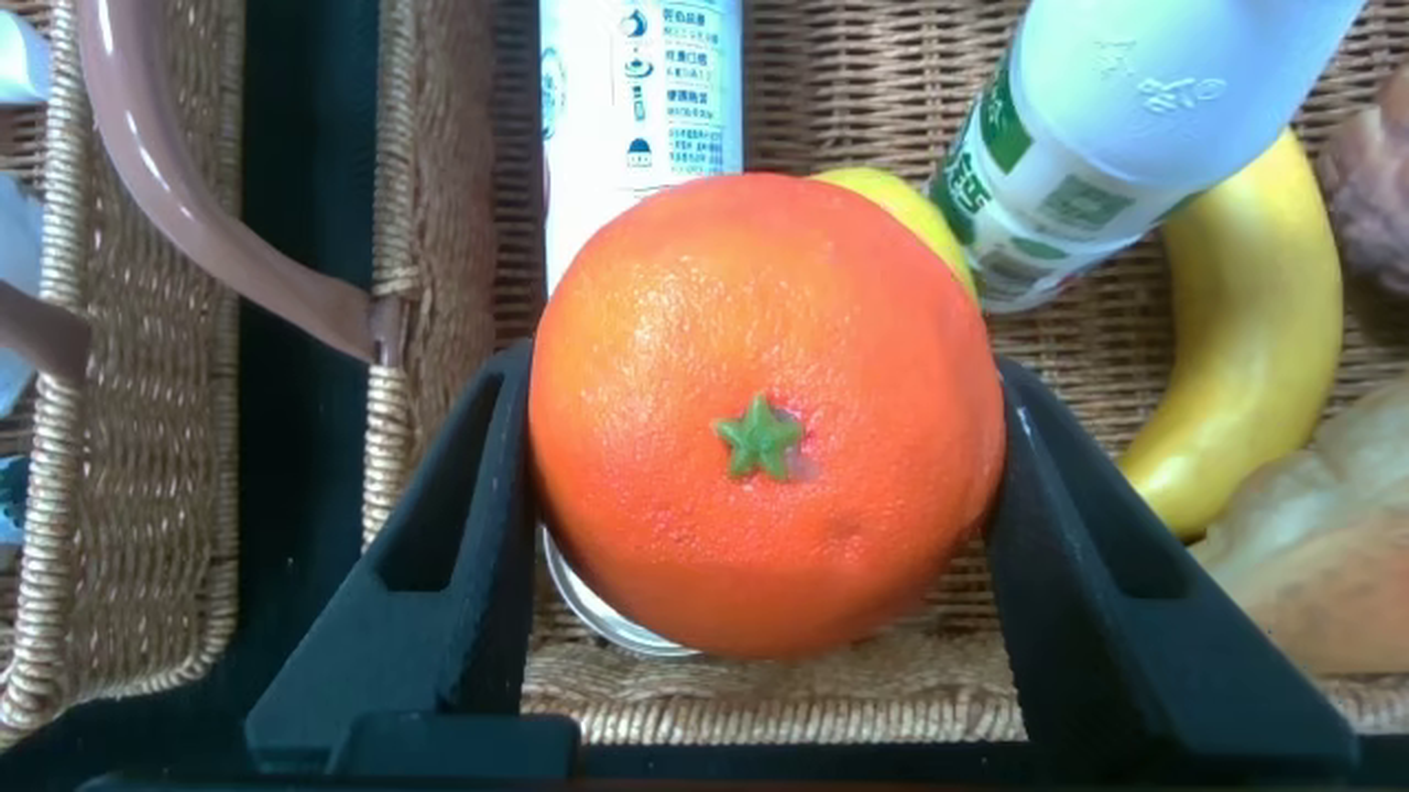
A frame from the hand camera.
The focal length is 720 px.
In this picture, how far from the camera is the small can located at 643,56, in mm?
157 mm.
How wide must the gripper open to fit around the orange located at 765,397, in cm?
6.7 cm.
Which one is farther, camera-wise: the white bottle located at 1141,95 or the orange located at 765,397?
The white bottle.
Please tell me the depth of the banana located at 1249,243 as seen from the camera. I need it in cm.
19.2 cm.
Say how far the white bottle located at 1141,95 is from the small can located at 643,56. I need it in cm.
9.7 cm.
